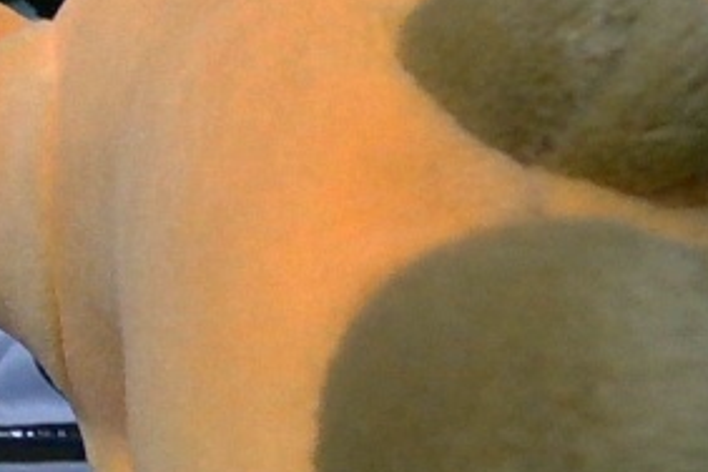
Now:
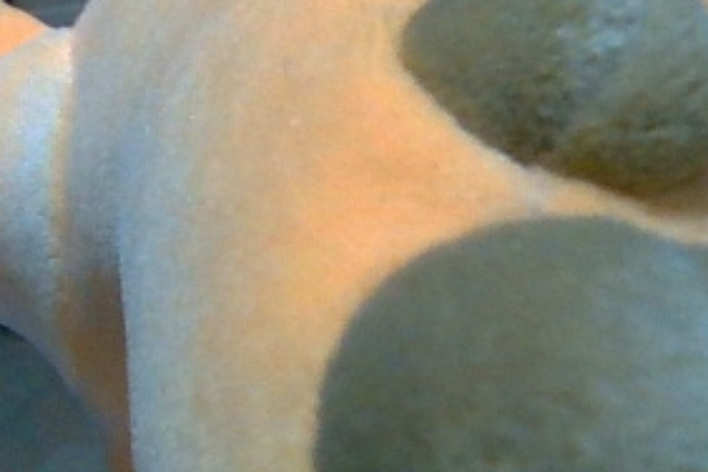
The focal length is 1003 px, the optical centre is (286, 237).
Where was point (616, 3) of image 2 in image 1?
moved
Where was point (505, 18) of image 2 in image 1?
moved
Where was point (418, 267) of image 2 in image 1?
moved
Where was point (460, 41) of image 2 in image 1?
moved
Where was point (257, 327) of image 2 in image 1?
moved
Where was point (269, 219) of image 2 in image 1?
moved
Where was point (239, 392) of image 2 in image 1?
moved
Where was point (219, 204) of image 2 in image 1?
moved
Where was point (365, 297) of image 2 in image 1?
moved
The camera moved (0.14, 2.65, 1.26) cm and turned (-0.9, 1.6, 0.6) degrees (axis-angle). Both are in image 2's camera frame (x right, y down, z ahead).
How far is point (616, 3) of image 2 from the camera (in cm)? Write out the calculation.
Match in image 1: it moved, so can't triangulate
Depth by eye ≈ 6.3 cm
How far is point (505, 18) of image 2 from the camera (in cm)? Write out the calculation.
Match in image 1: it moved, so can't triangulate
Depth by eye ≈ 6.6 cm
